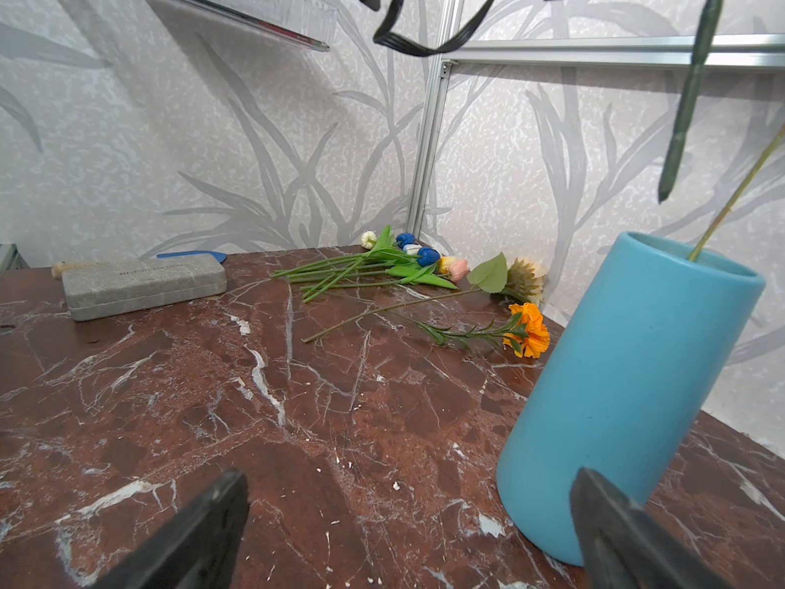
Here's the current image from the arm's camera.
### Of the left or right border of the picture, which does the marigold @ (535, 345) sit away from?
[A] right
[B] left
B

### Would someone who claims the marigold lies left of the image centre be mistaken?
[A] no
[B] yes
B

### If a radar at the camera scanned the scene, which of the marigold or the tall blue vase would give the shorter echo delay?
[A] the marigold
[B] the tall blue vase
B

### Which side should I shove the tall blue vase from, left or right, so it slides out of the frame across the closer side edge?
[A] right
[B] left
B

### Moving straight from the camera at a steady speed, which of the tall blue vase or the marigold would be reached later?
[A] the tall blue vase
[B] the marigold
B

